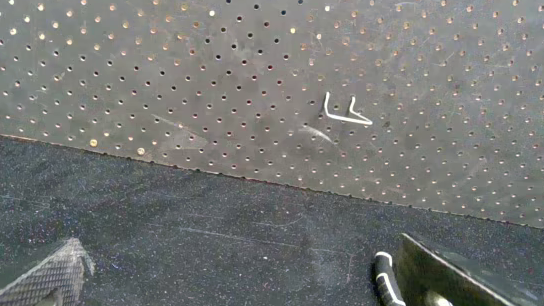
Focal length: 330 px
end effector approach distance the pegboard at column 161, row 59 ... 0.241 m
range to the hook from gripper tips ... 0.288 m
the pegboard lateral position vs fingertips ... left by 0.084 m
